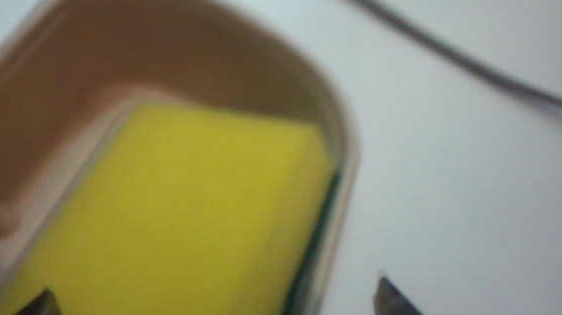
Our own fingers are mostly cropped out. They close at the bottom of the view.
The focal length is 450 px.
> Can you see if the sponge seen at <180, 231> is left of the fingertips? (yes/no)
Yes
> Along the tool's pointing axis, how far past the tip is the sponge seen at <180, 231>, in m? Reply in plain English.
0.024 m.
